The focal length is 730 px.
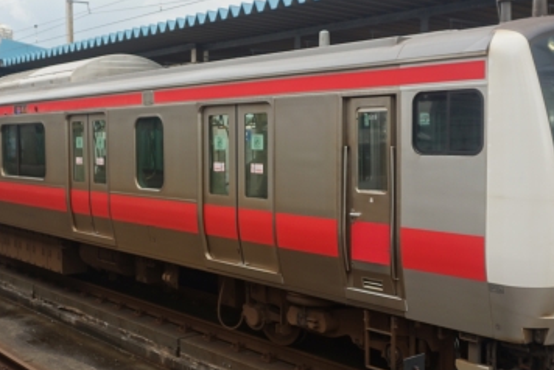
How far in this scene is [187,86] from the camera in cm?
769

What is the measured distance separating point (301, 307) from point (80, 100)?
4266mm

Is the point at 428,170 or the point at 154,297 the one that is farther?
the point at 154,297

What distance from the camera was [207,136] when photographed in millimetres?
7499

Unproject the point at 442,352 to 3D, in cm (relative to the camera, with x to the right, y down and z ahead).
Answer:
(133, 135, 611)

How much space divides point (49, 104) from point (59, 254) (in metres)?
2.28

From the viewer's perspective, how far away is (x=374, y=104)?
5.94 m

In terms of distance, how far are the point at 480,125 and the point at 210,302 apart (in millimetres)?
5558

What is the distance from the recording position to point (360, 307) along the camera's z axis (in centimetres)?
626

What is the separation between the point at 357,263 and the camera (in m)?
6.08

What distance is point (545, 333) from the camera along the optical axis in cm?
515

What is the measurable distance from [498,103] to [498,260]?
106cm

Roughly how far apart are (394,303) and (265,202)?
5.34 feet

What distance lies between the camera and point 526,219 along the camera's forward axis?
503 centimetres

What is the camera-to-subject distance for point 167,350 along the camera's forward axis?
8324 mm

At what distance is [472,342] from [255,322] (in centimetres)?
266

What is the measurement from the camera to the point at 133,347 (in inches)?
336

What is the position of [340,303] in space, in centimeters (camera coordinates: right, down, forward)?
(57, 110, 689)

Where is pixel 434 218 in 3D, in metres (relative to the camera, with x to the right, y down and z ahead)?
(1.13, 0.24, 5.47)

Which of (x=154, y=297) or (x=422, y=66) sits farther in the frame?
(x=154, y=297)

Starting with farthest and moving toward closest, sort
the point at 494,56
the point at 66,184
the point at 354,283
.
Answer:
the point at 66,184 > the point at 354,283 > the point at 494,56

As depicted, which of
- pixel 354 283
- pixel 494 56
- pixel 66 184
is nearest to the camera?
pixel 494 56
